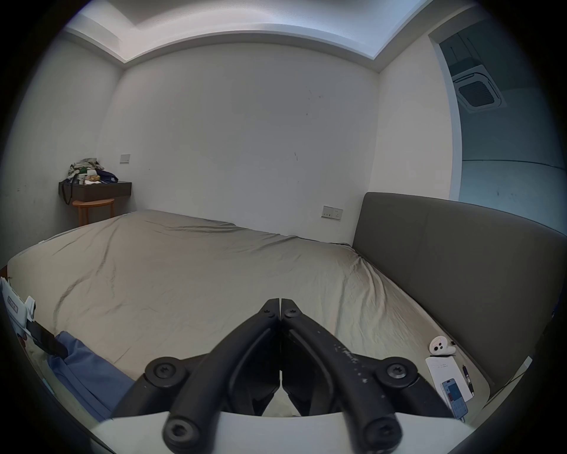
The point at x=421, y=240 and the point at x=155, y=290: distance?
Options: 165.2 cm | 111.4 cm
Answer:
111.4 cm
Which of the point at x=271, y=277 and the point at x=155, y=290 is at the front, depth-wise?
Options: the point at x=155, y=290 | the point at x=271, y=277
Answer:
the point at x=155, y=290
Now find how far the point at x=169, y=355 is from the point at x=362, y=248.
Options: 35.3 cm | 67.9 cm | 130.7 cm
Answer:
130.7 cm
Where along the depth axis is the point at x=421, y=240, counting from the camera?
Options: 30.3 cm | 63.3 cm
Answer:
63.3 cm
